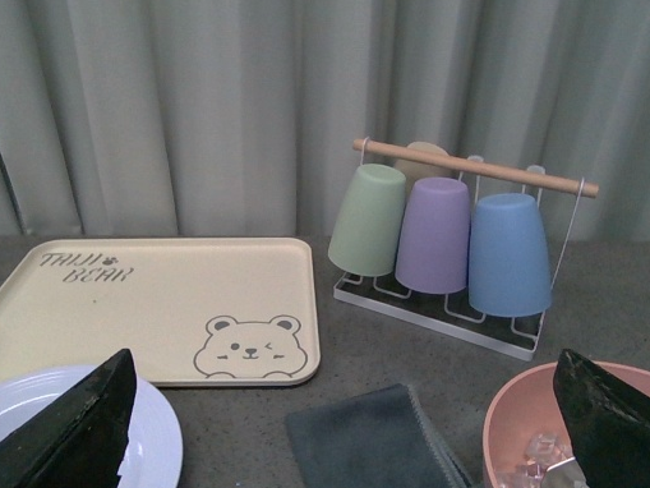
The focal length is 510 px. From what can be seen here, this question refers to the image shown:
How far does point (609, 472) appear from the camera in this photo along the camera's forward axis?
88 millimetres

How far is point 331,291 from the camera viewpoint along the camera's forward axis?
63.9cm

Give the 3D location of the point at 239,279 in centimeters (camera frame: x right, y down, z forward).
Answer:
(-11.1, 4.5, 65.2)

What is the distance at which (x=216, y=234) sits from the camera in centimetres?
75.1

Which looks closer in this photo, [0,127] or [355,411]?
[355,411]

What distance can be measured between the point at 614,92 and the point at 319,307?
18.46 inches

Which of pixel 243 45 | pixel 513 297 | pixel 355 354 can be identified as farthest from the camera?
pixel 243 45

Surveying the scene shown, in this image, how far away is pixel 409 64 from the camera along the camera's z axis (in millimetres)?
683

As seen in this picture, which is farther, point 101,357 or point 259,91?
point 259,91

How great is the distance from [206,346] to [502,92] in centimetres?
50.0

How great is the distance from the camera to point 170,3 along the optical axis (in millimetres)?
591

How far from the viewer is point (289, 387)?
0.493m

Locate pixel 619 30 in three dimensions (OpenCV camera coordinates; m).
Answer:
(0.363, -0.264, 0.647)

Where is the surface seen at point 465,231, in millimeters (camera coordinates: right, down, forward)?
(141, -12, 523)

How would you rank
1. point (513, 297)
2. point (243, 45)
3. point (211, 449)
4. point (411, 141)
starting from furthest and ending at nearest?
1. point (411, 141)
2. point (243, 45)
3. point (513, 297)
4. point (211, 449)

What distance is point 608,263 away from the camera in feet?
2.358

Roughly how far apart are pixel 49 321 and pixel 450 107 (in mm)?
566

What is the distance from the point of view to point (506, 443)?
0.386 meters

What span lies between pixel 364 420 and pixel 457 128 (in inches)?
17.45

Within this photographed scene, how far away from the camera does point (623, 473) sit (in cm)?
8.5

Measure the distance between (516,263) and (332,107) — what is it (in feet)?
1.065

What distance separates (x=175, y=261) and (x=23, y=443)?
63.5 cm

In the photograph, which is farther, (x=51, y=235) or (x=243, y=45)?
(x=51, y=235)
